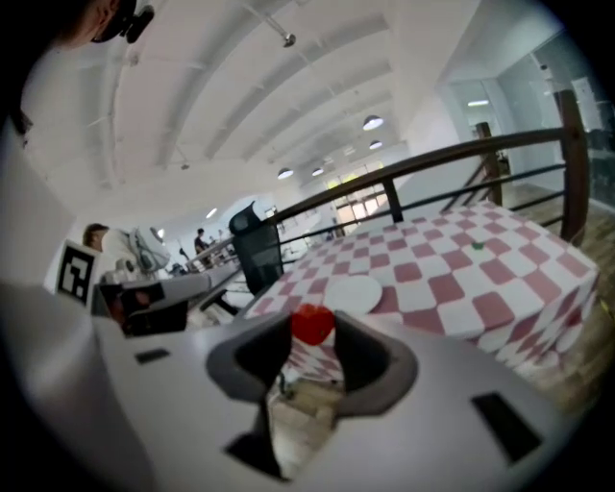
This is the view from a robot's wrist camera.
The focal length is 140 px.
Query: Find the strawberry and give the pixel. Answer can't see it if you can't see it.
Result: column 313, row 323
